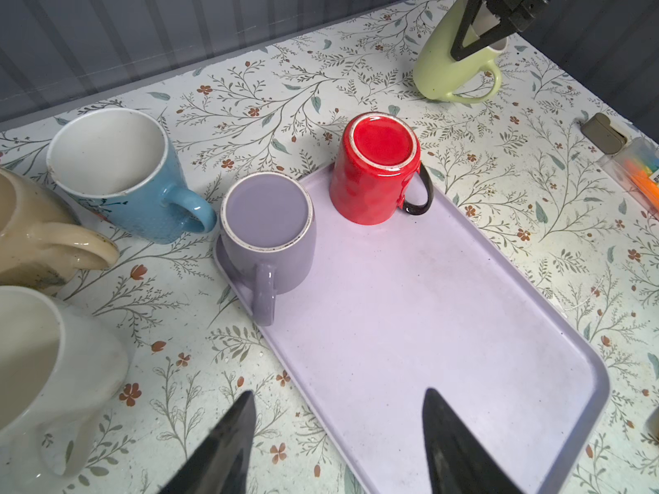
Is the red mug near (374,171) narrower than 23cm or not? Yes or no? Yes
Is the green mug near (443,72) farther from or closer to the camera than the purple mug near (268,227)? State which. Farther
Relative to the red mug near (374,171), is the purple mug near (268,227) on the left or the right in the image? Left
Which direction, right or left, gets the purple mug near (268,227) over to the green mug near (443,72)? Right
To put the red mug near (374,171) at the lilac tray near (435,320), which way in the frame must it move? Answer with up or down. Down
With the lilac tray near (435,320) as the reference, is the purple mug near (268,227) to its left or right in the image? Left
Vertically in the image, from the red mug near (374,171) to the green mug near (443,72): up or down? Up
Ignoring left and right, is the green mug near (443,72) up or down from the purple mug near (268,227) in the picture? Up
